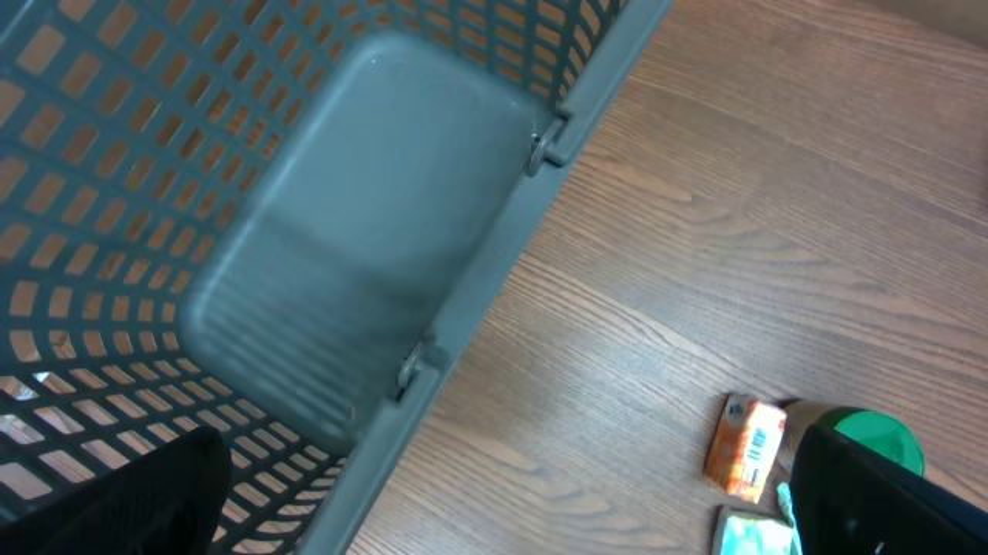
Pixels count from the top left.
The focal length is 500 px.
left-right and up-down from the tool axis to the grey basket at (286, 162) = 0.195 m to the left and 0.035 m down
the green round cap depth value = 0.348 m
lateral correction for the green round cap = 0.265 m to the right
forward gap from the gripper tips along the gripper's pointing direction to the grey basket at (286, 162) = 0.393 m
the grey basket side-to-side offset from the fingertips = 0.195 m to the left
